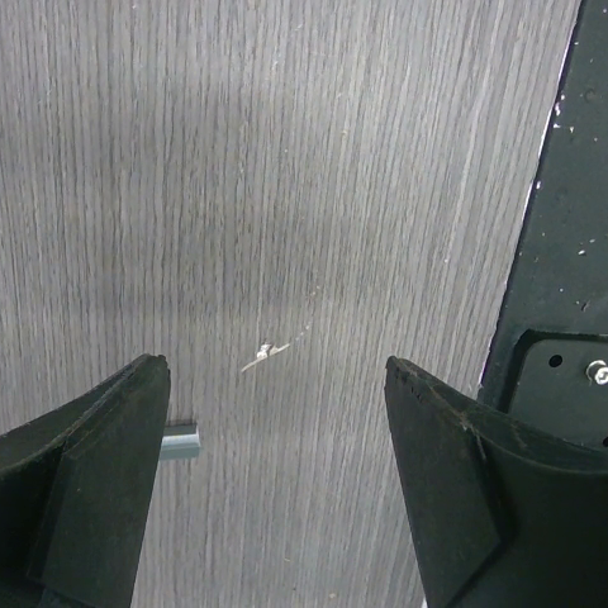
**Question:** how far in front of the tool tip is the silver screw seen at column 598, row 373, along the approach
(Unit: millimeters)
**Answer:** 39

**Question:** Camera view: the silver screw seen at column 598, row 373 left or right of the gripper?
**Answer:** right

